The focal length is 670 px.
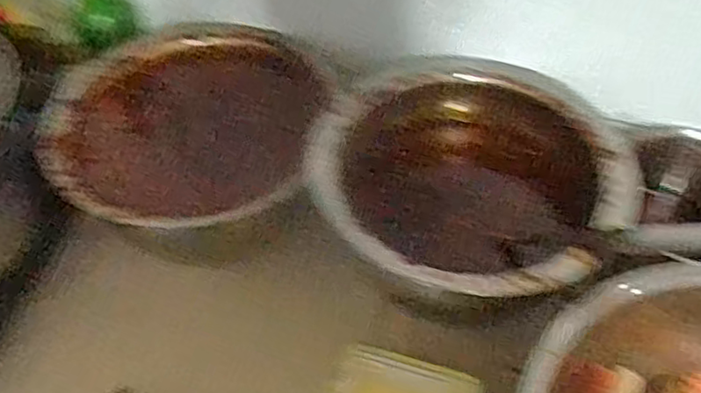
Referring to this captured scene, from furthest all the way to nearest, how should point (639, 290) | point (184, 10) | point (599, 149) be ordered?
point (184, 10)
point (599, 149)
point (639, 290)

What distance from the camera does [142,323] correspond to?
0.69m

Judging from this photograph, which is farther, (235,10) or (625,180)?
(235,10)

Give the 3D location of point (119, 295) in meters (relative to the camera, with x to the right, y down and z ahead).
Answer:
(-0.237, 0.102, 0.690)

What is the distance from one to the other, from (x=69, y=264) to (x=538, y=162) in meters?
0.49

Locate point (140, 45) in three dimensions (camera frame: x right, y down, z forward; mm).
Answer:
(-234, -169, 748)

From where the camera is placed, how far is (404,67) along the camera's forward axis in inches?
27.75

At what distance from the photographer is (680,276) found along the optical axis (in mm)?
549

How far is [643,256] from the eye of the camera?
1.798 feet

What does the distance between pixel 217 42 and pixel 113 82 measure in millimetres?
123

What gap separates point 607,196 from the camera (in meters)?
0.60

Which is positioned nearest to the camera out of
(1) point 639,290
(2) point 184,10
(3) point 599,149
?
(1) point 639,290

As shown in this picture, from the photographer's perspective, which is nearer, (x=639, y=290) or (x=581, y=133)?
(x=639, y=290)

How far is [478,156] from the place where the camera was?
704 mm

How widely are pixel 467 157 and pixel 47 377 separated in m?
0.48

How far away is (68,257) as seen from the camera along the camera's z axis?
68.0 centimetres

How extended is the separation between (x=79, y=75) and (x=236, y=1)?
0.19 m

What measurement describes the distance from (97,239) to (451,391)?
1.261ft

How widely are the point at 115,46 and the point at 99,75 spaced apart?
4.5 cm

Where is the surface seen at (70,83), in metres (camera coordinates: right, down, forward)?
(-0.293, -0.118, 0.702)

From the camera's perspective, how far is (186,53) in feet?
2.51

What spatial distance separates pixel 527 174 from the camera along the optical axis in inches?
27.13
